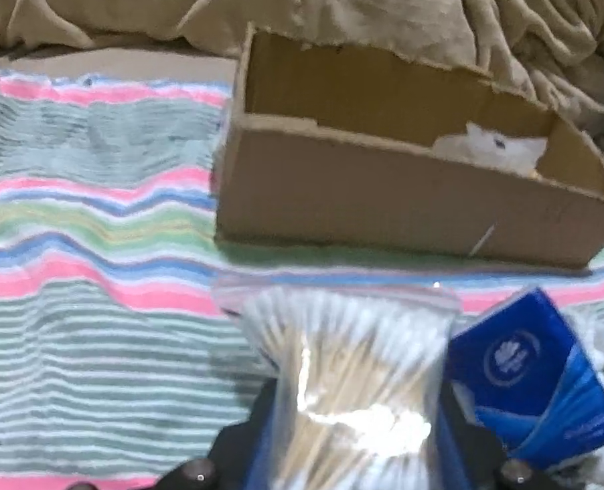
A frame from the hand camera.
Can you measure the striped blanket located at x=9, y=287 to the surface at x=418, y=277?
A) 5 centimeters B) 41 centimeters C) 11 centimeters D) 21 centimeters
D
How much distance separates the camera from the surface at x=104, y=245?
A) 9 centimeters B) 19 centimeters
B
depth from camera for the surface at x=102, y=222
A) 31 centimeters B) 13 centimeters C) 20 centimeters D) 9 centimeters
C
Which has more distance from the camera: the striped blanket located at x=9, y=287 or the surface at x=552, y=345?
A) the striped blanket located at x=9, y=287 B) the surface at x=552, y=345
A
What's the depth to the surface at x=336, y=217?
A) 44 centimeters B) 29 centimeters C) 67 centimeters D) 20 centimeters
D
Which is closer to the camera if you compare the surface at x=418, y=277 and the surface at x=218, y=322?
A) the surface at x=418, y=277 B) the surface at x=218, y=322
B
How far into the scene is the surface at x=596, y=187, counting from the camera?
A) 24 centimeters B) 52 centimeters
A
